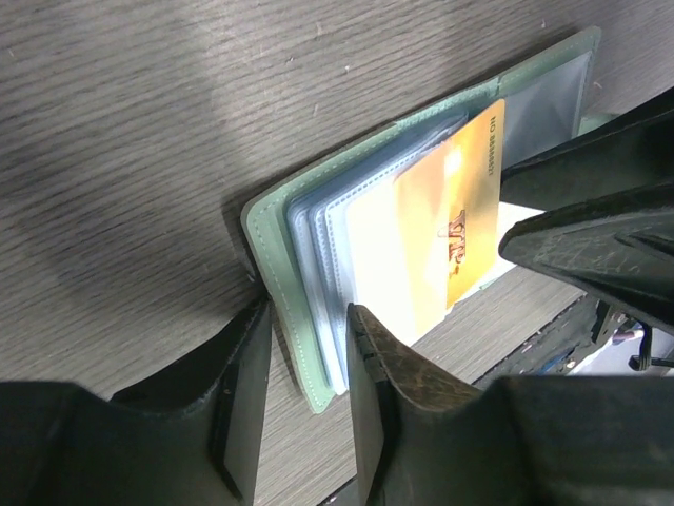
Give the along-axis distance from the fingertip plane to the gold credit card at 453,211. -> Around 1.4 in to go.
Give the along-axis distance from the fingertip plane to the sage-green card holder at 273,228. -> Around 0.3 in to go.
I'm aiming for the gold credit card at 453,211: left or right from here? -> Right, I think.
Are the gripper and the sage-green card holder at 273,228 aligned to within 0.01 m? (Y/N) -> N.
